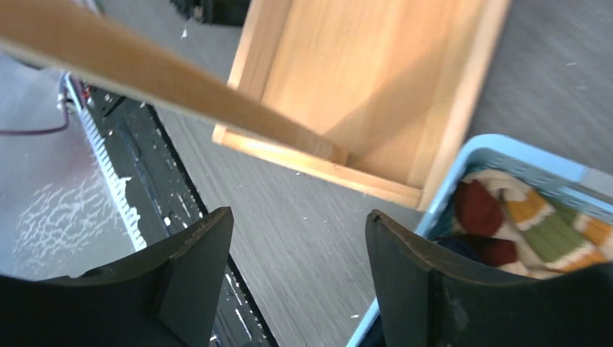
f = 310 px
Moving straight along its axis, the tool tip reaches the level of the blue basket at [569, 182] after 1.4 in.
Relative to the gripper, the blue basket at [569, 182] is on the right.
